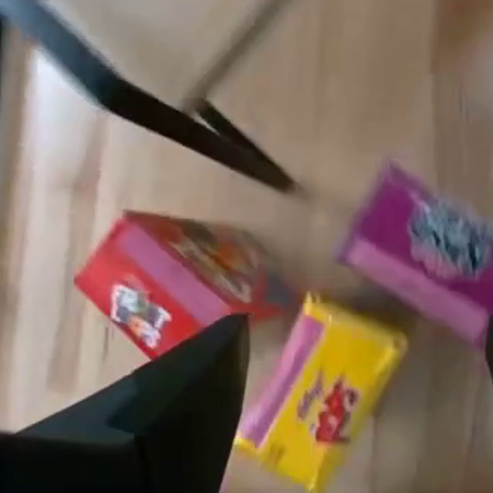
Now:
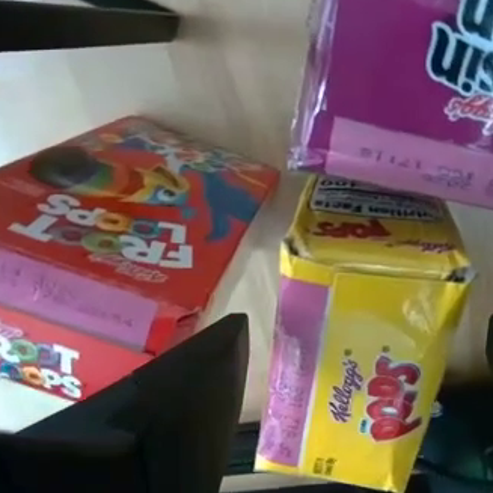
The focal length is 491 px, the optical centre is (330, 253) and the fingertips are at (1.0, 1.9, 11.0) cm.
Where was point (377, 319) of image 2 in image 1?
[344, 353]
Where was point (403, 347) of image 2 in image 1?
[354, 376]
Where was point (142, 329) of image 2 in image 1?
[212, 317]
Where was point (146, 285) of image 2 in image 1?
[225, 298]
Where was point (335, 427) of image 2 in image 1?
[295, 422]
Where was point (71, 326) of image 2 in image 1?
[177, 301]
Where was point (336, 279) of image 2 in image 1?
[330, 321]
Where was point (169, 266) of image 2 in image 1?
[238, 296]
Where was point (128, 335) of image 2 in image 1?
[203, 318]
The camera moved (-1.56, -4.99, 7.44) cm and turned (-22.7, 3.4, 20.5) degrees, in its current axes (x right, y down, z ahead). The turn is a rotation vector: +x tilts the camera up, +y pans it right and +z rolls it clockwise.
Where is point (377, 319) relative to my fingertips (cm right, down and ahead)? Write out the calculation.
Match in image 1: (344, 353)
Lens distortion: small
Corrected for the turn = (344, 353) rotated by (22.7, -3.4, -20.5) degrees = (314, 154)
Shift in y = 154 − 319 = -165 px
Pixels from centre = 154 − 253 = -99 px
Depth = (focal length × move down − pixels from centre × move ahead) ÷ shift = (491 × (-4.99) − (-99) × 7.44) ÷ (-165) = (-2450.09 − (-736.56)) ÷ (-165) = -1713.53 ÷ (-165) = 10.4 cm
Right of the camera = (x − centre x) × depth ÷ focal length = (377 − 330) × 10.4 ÷ 491 = 1.0 cm
Down from the camera = (y − centre y) × depth ÷ focal length = (319 − 253) × 10.4 ÷ 491 = 1.4 cm
Offset = (right, down, depth) − fingertips = (1.0, 1.4, 10.4) − (1.0, 1.9, 11.0) = (0.0, -0.5, -0.6) cm
If I closed now, would that point be between the fingertips? yes
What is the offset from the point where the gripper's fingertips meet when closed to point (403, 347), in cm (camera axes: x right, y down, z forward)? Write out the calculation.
Match in image 1: (354, 376)
Lens distortion: small
Corrected for the turn = (354, 376) rotated by (22.7, -3.4, -20.5) degrees = (331, 172)
Shift in y = 172 − 347 = -175 px
Pixels from centre = 172 − 253 = -81 px
Depth = (focal length × move down − pixels from centre × move ahead) ÷ shift = (491 × (-4.99) − (-81) × 7.44) ÷ (-175) = (-2450.09 − (-602.64)) ÷ (-175) = -1847.45 ÷ (-175) = 10.6 cm
Right of the camera = (x − centre x) × depth ÷ focal length = (403 − 330) × 10.6 ÷ 491 = 1.6 cm
Down from the camera = (y − centre y) × depth ÷ focal length = (347 − 253) × 10.6 ÷ 491 = 2.0 cm
Offset = (right, down, depth) − fingertips = (1.6, 2.0, 10.6) − (1.0, 1.9, 11.0) = (0.6, 0.1, -0.4) cm
If I closed now, would that point be between the fingertips? yes
